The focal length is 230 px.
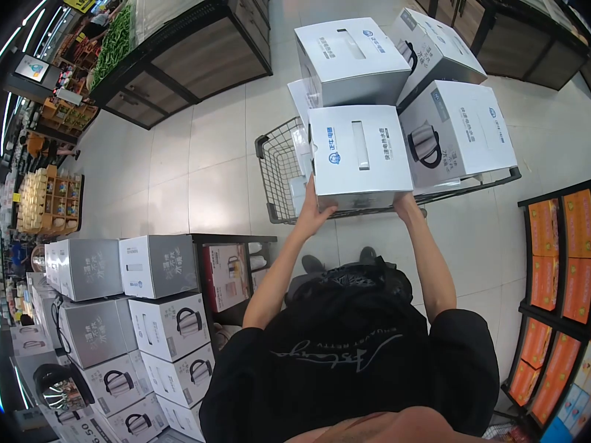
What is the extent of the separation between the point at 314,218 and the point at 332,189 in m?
0.150

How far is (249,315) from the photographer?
1.416 ft

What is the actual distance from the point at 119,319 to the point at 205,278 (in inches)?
14.78

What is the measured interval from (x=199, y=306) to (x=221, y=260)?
0.256 metres

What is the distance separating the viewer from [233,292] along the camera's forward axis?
95.4 centimetres

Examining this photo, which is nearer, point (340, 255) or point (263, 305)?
point (263, 305)

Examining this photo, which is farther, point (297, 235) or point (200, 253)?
point (200, 253)

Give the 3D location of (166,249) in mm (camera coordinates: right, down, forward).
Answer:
(-399, 86, 618)

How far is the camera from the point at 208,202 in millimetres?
1855

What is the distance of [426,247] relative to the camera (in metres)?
0.422

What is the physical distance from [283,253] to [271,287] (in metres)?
0.089

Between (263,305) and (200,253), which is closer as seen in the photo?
(263,305)

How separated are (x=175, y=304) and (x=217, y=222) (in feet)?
4.100

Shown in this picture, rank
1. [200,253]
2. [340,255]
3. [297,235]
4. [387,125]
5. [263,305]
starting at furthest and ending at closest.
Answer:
[340,255], [200,253], [297,235], [263,305], [387,125]

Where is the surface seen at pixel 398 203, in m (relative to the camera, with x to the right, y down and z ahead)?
(0.239, -0.042, 0.488)

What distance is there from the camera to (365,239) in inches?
58.17

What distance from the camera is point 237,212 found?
174.1 centimetres

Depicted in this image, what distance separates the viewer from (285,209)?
991 mm

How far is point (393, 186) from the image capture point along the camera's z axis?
1.255 feet

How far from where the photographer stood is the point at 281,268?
1.660 ft

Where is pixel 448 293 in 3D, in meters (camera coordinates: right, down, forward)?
(0.307, 0.144, 0.364)

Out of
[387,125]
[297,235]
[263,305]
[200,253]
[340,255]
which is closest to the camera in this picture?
[387,125]

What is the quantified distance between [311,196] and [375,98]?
0.277 m
